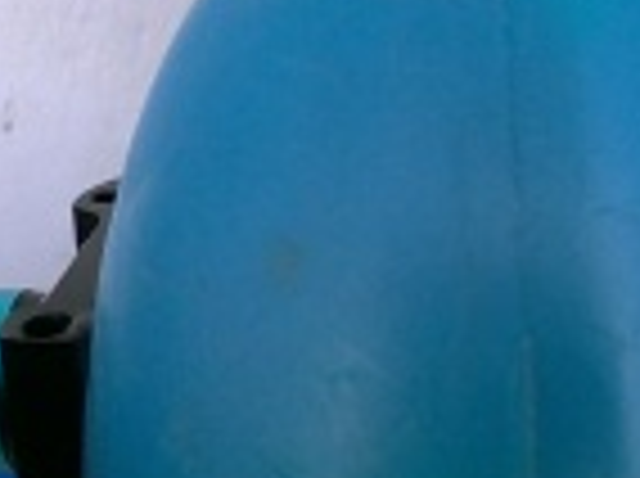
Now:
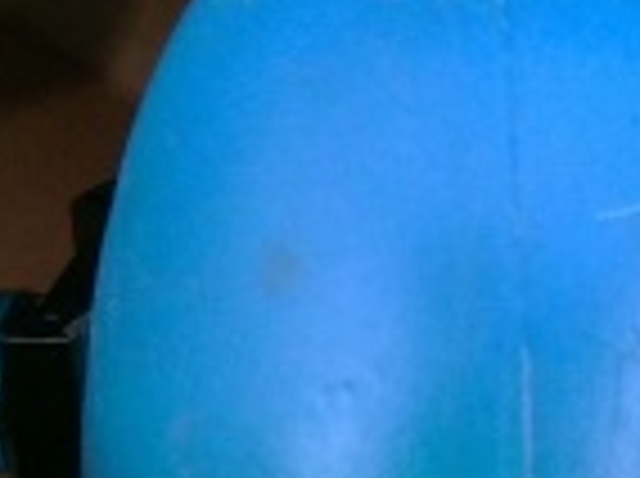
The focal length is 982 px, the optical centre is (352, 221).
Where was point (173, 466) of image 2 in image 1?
moved
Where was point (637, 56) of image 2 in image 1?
moved
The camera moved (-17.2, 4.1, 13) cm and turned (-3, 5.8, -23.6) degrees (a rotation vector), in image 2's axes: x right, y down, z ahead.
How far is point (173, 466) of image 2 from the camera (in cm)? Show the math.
In image 1: it moved, so can't triangulate
Depth ≈ 6.4 cm
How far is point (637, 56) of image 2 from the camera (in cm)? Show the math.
In image 1: it moved, so can't triangulate
Depth ≈ 6.8 cm
